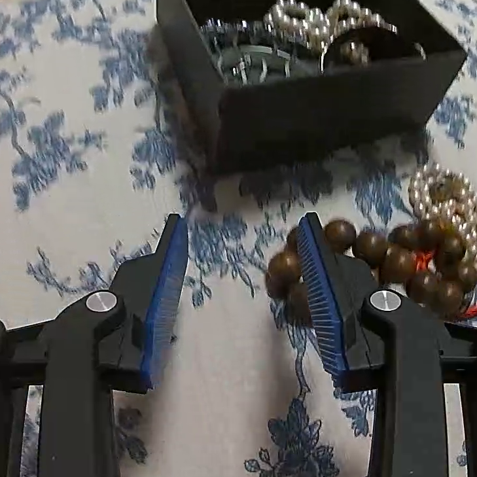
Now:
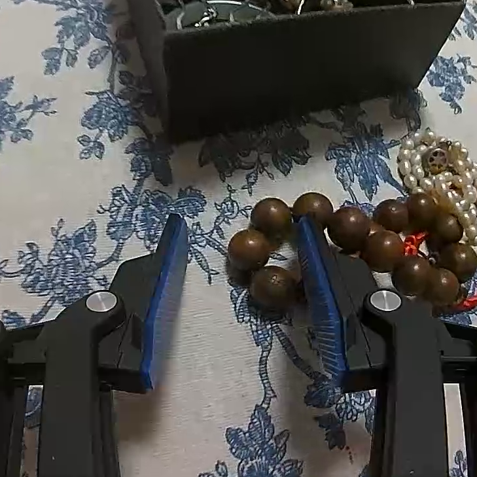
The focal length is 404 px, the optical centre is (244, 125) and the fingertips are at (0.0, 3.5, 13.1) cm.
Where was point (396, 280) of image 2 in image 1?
[409, 291]
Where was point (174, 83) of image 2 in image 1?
[223, 125]
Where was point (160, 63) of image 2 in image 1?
[215, 109]
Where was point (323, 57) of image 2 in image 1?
[347, 104]
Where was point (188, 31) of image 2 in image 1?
[234, 79]
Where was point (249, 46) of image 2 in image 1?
[288, 96]
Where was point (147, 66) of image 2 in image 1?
[189, 107]
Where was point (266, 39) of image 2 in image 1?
[302, 90]
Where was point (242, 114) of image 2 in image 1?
[276, 151]
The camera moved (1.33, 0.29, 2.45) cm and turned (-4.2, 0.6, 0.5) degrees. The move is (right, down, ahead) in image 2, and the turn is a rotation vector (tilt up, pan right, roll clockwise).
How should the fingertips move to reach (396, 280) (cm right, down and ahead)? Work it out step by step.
Same point in image 1: (409, 291)
Lens distortion: too large to triangulate
Depth ≈ 11.7 cm
Right of the camera ≈ 4.9 cm
Down from the camera ≈ 5.0 cm
From the fingertips = (right, down, depth) − fingertips = (4.9, 5.0, 11.7) − (0.0, 3.5, 13.1) = (4.9, 1.5, -1.4) cm
Is that point where the fingertips would close? maybe
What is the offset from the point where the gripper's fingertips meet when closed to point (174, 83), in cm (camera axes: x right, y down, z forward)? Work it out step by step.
Same point in image 1: (223, 125)
Lens distortion: small
Corrected for the turn = (223, 125) rotated by (4.2, -0.6, -0.5) degrees = (219, 96)
Shift in x = 219 − 174 = 45 px
Pixels from centre = 219 − 244 = -25 px
Depth = (focal length × move right − pixels from centre × move ahead) / shift = (404 × 1.33 − (-25) × 2.45) / 45 = (537.32 − (-61.25)) / 45 = 598.57 / 45 = 13.3 cm
Right of the camera = (x − centre x) × depth / focal length = (174 − 244) × 13.3 / 404 = -2.3 cm
Down from the camera = (y − centre y) × depth / focal length = (83 − 125) × 13.3 / 404 = -1.4 cm
From the fingertips = (right, down, depth) − fingertips = (-2.3, -1.4, 13.3) − (0.0, 3.5, 13.1) = (-2.3, -4.9, 0.2) cm
Is that point where the fingertips would close? no
